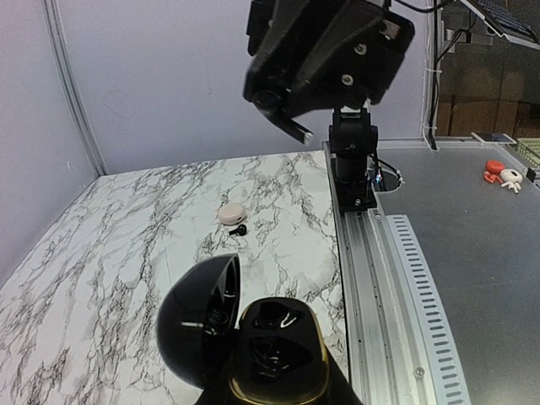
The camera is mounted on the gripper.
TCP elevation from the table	20.6cm
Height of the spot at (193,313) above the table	24.3cm
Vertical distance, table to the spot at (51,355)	0.0cm
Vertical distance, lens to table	30.3cm
